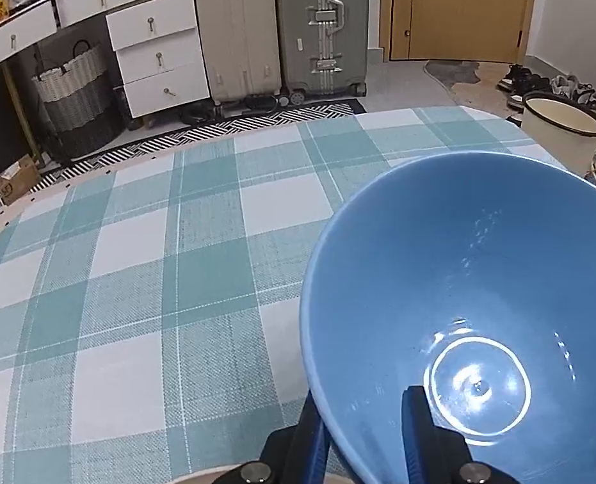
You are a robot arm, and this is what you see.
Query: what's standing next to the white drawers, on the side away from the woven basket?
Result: a beige suitcase
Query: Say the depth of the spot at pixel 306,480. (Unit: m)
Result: 0.07 meters
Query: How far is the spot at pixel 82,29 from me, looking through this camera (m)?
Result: 1.62 meters
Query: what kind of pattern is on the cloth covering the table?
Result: green and white checks
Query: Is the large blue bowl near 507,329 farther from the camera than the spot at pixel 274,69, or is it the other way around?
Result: the spot at pixel 274,69
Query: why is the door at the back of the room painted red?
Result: the door isn't red, it's a light wood brown.
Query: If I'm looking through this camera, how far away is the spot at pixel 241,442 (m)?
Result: 0.25 meters
